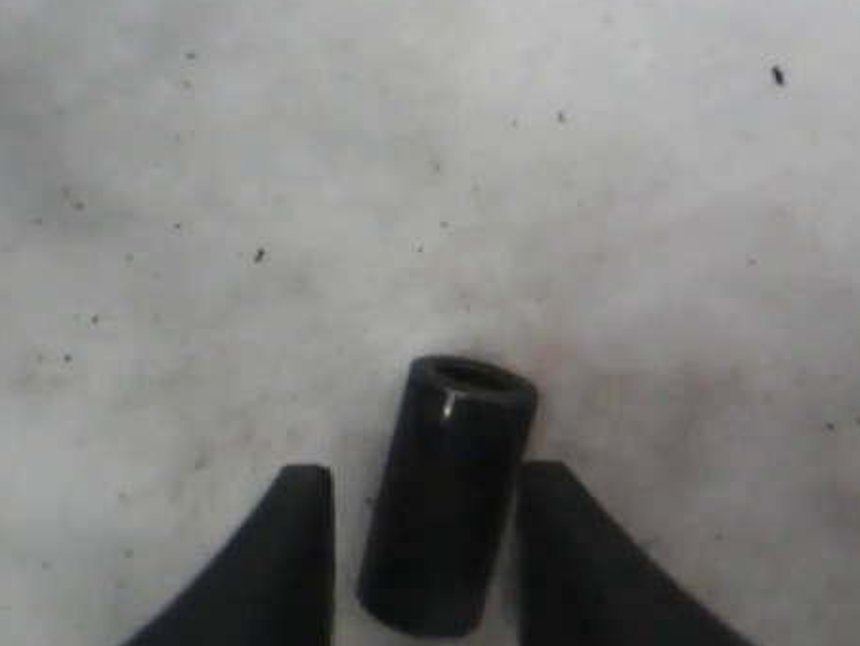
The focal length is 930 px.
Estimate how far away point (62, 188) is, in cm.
13.5
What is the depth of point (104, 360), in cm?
13.7
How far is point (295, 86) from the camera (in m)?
0.13
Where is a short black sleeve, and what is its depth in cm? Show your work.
Position in the image: (444, 495)
Endpoints: (408, 634), (480, 363)
Apparent span = sqrt((480 - 408)^2 + (634 - 363)^2) = 280 px
True span ≈ 3.6 cm
Distance from the camera = focal length * true span / apparent span = 930 * 3.6 / 280 = 12.0 cm
